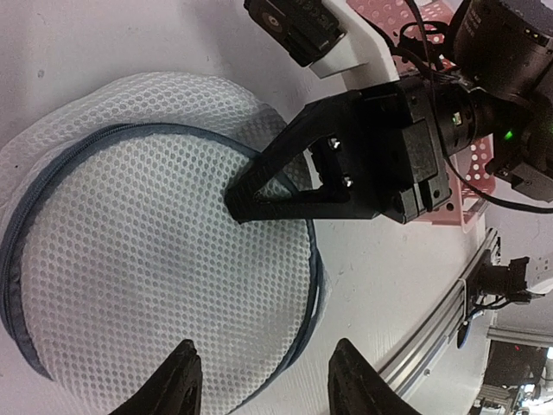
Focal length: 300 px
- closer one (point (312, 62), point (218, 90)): point (312, 62)
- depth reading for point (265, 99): 20.9 centimeters
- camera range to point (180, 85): 14.9 centimeters
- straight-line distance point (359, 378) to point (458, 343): 56.1 centimeters
